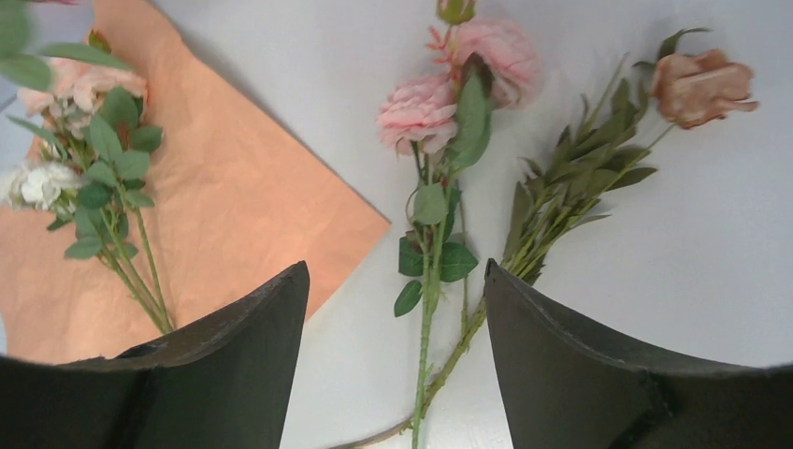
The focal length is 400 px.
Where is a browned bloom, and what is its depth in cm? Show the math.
Position in the image: (701, 86)
Opposite edges: (694, 55), (713, 119)
Span in pixels = √((713 − 694)² + (119 − 55)²) = 67 px
Physical span ≈ 4.1 cm
Depth = focal length × physical span ÷ span in pixels = 400 × 4.1 ÷ 67 = 24.5 cm
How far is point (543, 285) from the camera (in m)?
0.294
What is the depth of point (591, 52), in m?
0.290
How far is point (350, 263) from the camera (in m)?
0.363
